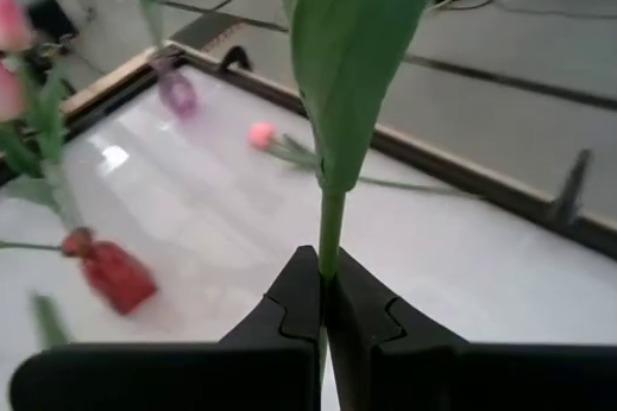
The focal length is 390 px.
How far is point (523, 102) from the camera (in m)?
1.704
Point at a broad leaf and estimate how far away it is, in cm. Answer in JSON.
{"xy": [354, 19], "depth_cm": 6.7}
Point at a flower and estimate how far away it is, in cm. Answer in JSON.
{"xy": [2, 24], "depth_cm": 30.9}
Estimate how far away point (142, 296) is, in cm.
45.4
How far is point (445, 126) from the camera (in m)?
1.732
